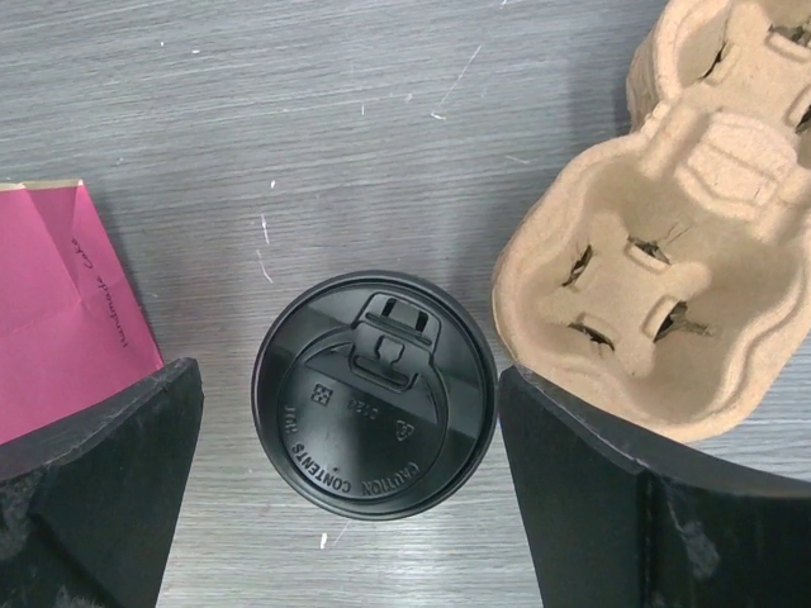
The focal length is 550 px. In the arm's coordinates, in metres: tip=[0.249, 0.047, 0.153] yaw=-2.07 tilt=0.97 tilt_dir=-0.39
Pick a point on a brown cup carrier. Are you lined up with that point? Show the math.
Brown cup carrier: pixel (663, 285)
Spot straight below the gripper: (369, 372)
Gap right in the image: about 0.122 m
Gap up in the image: about 0.037 m
Image right, in the arm's axes = (cos(yaw), sin(yaw)) = (cos(-2.07), sin(-2.07)) = (-0.479, -0.878)
Image up, in the arm's axes = (-sin(yaw), cos(yaw)) = (0.878, -0.479)
Move = gap right * image right + gap up * image up = 0.122 * (-0.479, -0.878) + 0.037 * (0.878, -0.479) = (-0.026, -0.125) m
Target = tip + move = (0.249, 0.047) + (-0.026, -0.125) = (0.223, -0.078) m
Length of the move = sqrt((-0.026)^2 + (-0.125)^2) = 0.128 m
Lined up (within 0.02 m)? 0.128 >= 0.02, so no
